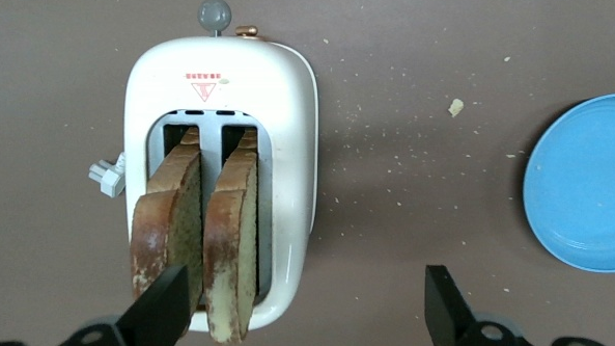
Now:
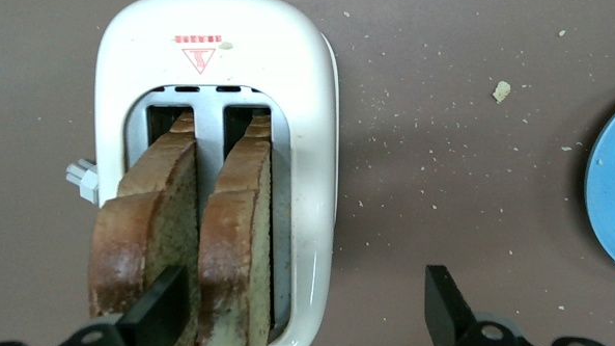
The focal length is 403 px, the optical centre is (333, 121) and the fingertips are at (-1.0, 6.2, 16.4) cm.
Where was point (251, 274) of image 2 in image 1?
[239, 247]
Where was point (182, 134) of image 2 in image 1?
[190, 146]
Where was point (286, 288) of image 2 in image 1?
[268, 264]
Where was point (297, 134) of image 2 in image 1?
[276, 147]
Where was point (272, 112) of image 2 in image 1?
[258, 130]
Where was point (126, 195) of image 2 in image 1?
[152, 192]
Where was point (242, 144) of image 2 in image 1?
[235, 155]
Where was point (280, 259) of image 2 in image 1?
[264, 241]
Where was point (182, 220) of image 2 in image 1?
[190, 211]
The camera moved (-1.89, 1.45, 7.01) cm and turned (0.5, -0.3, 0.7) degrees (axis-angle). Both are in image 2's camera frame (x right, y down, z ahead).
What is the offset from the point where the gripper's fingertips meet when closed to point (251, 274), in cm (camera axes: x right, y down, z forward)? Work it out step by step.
Match in image 1: (239, 247)
Lens distortion: small
With the camera's turn undone = (239, 247) rotated by (-0.5, 0.3, -0.7) degrees = (243, 252)
Shift in y = 252 - 274 = -22 px
Pixels from centre = 252 - 121 = 131 px
Depth = (focal length * move down - pixels from centre * move ahead) / shift = (403 * 1.45 - 131 * 7.01) / (-22) = (584.35 - 918.31) / (-22) = -333.96 / (-22) = 15.2 cm
Right of the camera = (x - centre x) * depth / focal length = (251 - 333) * 15.2 / 403 = -3.1 cm
Down from the camera = (y - centre y) * depth / focal length = (274 - 121) * 15.2 / 403 = 5.8 cm
From the fingertips = (right, down, depth) - fingertips = (-3.1, 5.8, 15.2) - (-1.0, 6.2, 16.4) = (-2.1, -0.4, -1.2) cm
Would the fingertips close on that exact spot? maybe
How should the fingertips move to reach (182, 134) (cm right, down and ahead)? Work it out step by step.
Match in image 1: (190, 146)
Lens distortion: small
With the camera's turn undone = (190, 146) rotated by (-0.5, 0.3, -0.7) degrees = (193, 151)
Shift in y = 151 - 134 = 17 px
Pixels from centre = 151 - 121 = 30 px
Depth = (focal length * move down - pixels from centre * move ahead) / shift = (403 * 1.45 - 30 * 7.01) / 17 = (584.35 - 210.3) / 17 = 374.05 / 17 = 22.0 cm
Right of the camera = (x - centre x) * depth / focal length = (182 - 333) * 22.0 / 403 = -8.2 cm
Down from the camera = (y - centre y) * depth / focal length = (134 - 121) * 22.0 / 403 = 0.7 cm
From the fingertips = (right, down, depth) - fingertips = (-8.2, 0.7, 22.0) - (-1.0, 6.2, 16.4) = (-7.2, -5.5, 5.6) cm
Would the fingertips close on that exact spot? no
